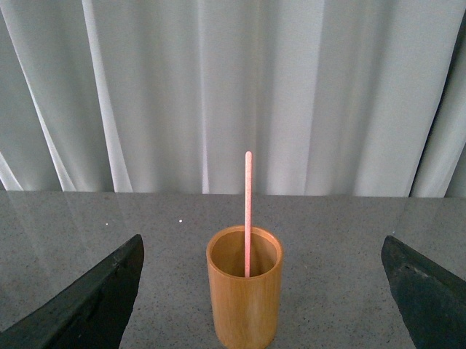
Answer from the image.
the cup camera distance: 11.7 inches
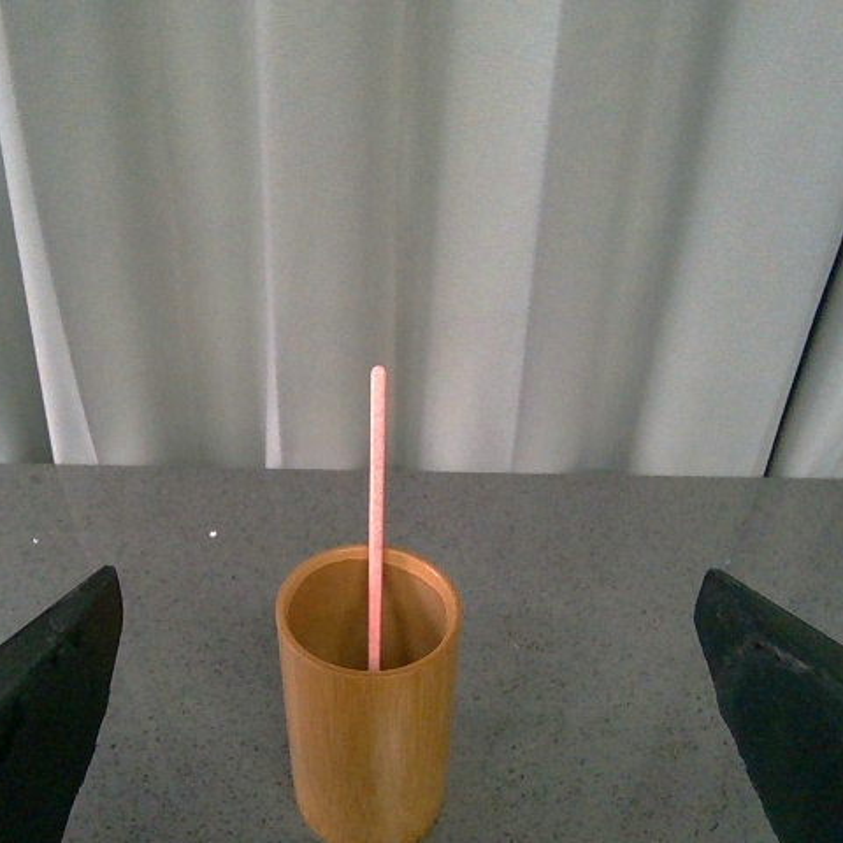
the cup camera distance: 11.7 inches
